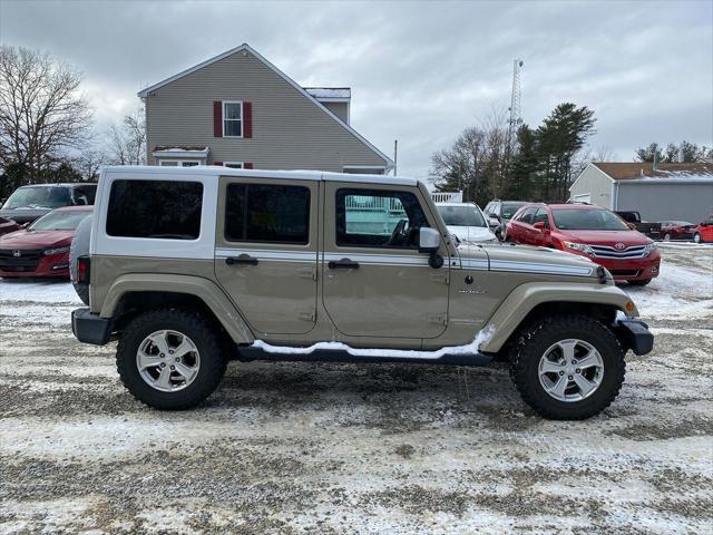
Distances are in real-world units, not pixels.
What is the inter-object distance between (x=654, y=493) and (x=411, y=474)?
144 cm

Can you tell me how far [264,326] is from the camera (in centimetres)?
406

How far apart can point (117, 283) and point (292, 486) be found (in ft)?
6.79

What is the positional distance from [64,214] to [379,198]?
379 inches

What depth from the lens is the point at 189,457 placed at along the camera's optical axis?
133 inches

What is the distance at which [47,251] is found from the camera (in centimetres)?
971

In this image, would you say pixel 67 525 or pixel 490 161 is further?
pixel 490 161

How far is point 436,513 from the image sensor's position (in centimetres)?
282

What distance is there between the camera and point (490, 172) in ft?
163

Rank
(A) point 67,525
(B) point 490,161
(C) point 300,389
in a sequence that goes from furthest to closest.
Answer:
(B) point 490,161 → (C) point 300,389 → (A) point 67,525

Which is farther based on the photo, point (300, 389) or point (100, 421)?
point (300, 389)

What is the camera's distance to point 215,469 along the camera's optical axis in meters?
3.24

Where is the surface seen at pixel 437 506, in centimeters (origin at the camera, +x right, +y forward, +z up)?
(45, 288, -135)

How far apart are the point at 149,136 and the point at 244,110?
4.36 m

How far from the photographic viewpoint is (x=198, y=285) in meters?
3.93

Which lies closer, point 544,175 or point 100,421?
point 100,421

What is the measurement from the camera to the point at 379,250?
13.1 ft

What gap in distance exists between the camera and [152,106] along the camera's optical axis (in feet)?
74.6

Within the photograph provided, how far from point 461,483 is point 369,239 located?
186 centimetres

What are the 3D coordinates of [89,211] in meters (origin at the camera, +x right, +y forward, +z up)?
(-5.82, 11.17, 1.23)

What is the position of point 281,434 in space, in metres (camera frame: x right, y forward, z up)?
(-0.55, 3.74, -1.21)

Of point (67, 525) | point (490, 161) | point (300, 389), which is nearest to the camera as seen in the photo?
point (67, 525)

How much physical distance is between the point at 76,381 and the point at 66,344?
147 cm
